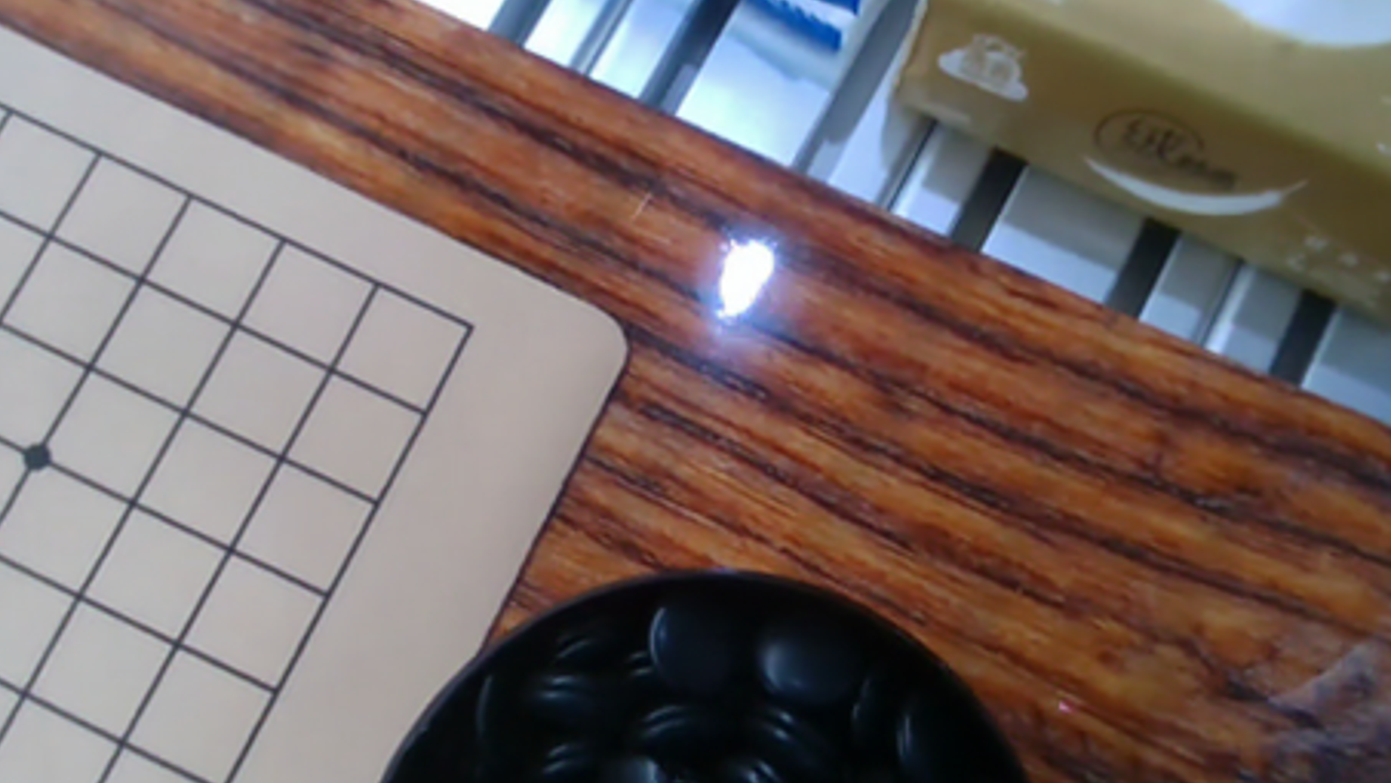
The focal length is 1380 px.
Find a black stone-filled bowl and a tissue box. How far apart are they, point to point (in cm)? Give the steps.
Black stone-filled bowl: pixel (698, 713), depth: about 25.9 cm
Tissue box: pixel (1321, 112), depth: about 27.5 cm
Difference in the image plane: about 16.9 cm
Depth difference = 27.5 - 25.9 = 1.6 cm
Distance = sqrt(difference in the image plane^2 + depth difference^2) = sqrt(16.9^2 + 1.6^2) = 17.0 cm
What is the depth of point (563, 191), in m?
0.323
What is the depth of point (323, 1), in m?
0.330
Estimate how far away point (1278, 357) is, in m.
0.324
